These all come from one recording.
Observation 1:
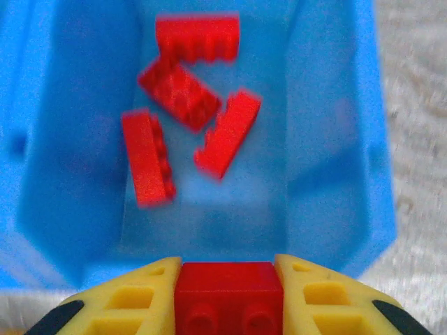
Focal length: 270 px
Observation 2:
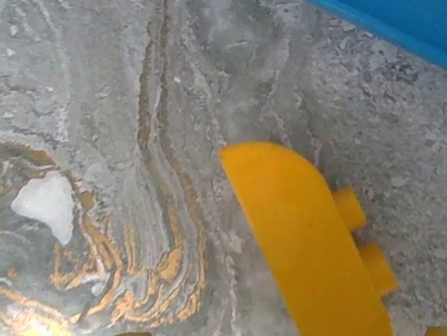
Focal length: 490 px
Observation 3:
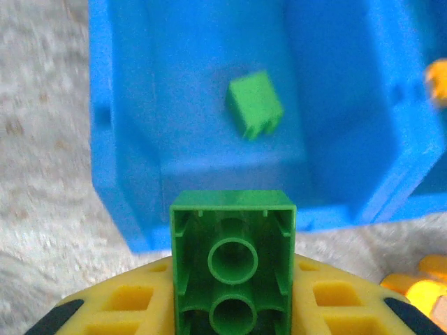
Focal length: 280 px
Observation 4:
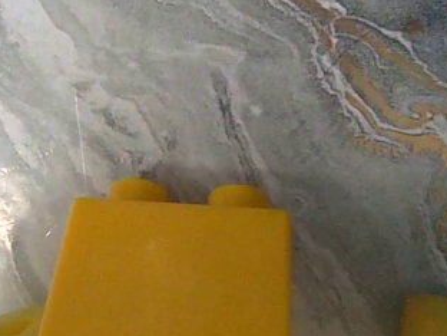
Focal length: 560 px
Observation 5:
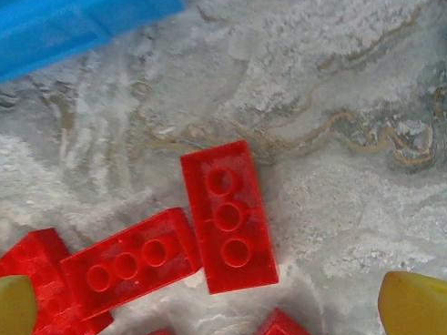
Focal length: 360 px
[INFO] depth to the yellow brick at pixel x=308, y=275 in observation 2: 0.10 metres
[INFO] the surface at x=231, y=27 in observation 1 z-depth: 0.21 metres
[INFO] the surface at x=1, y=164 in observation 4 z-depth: 0.09 metres
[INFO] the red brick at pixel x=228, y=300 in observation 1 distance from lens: 0.07 metres
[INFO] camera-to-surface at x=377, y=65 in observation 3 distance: 0.14 metres
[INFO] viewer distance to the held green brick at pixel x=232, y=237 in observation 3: 0.07 metres
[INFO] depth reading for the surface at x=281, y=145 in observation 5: 0.18 metres
